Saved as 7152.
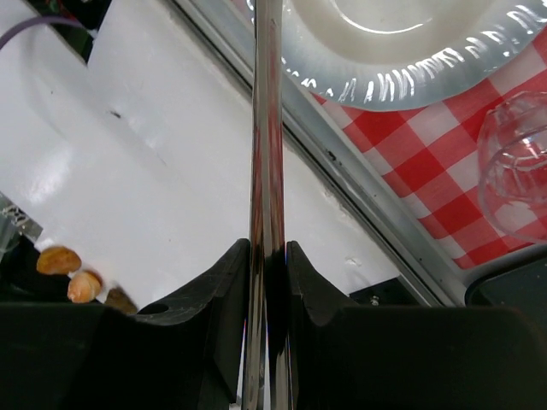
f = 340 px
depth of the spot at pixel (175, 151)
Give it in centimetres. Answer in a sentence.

The camera sees the spot at pixel (175, 151) at a depth of 39.8 cm.

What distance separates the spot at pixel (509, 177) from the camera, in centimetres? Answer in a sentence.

Looking through the camera, the spot at pixel (509, 177) is about 27.8 cm away.

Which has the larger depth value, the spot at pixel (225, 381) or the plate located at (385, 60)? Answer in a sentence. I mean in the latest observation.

Checking the spot at pixel (225, 381) against the plate located at (385, 60), the farther from the camera turns out to be the plate located at (385, 60).

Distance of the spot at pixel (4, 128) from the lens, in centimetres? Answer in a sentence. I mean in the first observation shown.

Seen from the camera, the spot at pixel (4, 128) lies at a depth of 48.7 cm.

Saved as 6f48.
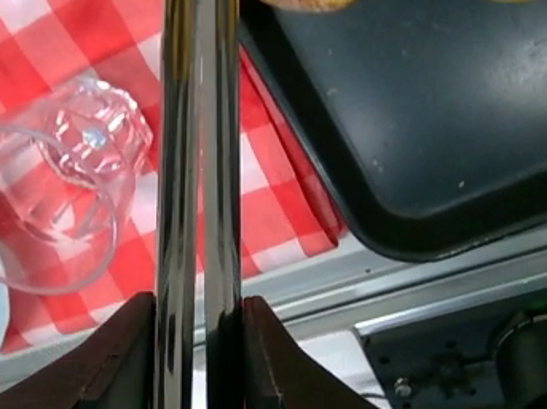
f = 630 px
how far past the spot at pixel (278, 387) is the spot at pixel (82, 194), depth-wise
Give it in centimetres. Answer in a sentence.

Measured from the camera, the spot at pixel (82, 194) sits behind the spot at pixel (278, 387) by 25.7 cm.

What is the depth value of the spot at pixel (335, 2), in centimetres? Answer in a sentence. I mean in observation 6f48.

Looking through the camera, the spot at pixel (335, 2) is about 26.4 cm away.

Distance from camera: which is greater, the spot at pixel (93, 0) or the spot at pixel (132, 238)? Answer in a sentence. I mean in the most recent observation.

Comparing how far the spot at pixel (93, 0) and the spot at pixel (132, 238) are from the camera, the farther is the spot at pixel (132, 238).

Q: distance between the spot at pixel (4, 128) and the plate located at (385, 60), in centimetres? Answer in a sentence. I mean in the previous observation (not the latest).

As the crow flies, the spot at pixel (4, 128) to the plate located at (385, 60) is 54.0 cm.

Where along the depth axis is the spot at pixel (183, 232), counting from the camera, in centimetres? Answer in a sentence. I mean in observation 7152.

The depth of the spot at pixel (183, 232) is 47.7 cm.

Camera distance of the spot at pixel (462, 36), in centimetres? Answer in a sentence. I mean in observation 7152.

The spot at pixel (462, 36) has a depth from the camera of 21.8 cm.

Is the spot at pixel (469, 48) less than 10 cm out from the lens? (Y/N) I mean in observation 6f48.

N

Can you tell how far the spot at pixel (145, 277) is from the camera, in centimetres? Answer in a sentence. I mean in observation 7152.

From the lens, the spot at pixel (145, 277) is about 56.8 cm away.

